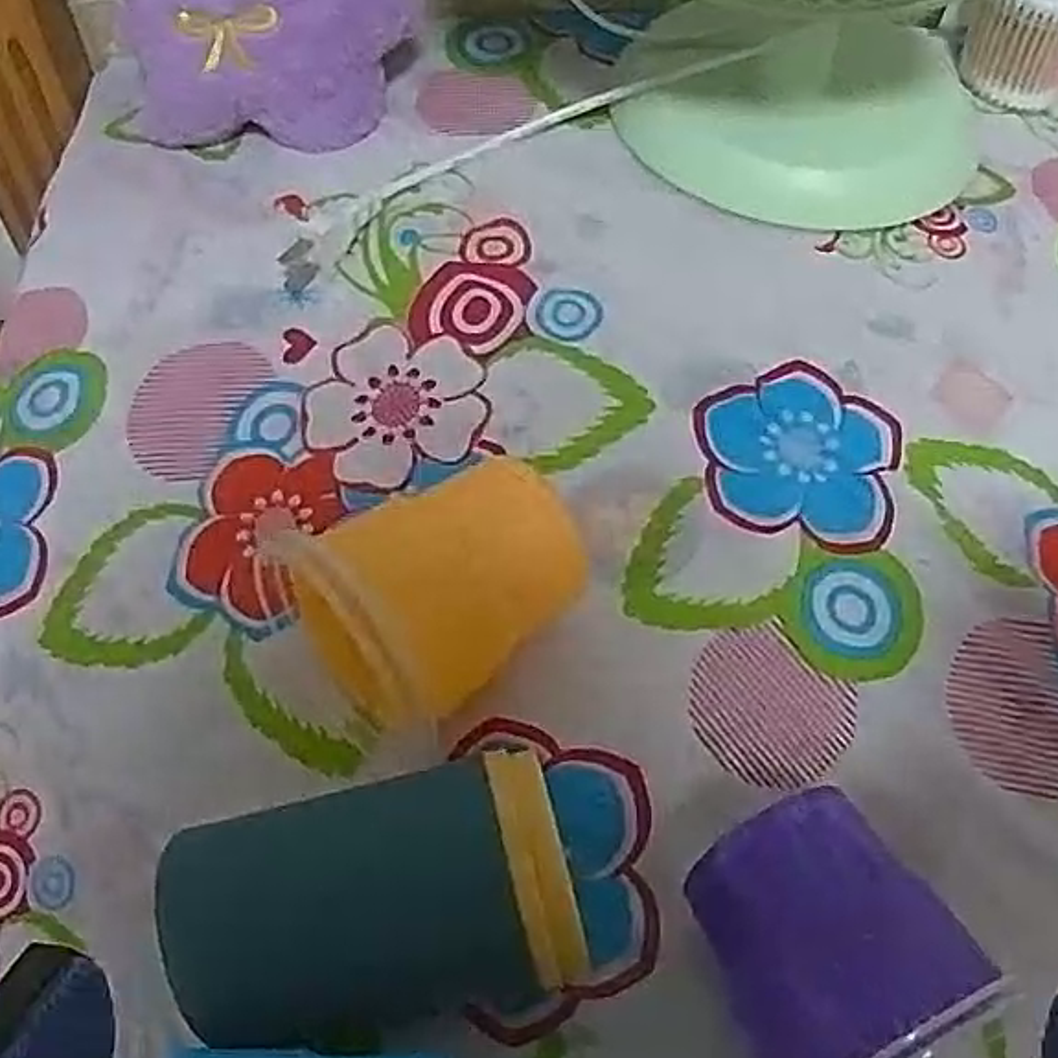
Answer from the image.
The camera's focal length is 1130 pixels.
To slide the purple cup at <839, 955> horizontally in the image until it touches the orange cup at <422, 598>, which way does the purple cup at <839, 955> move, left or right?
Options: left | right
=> left
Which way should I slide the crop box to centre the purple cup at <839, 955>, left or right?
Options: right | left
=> right
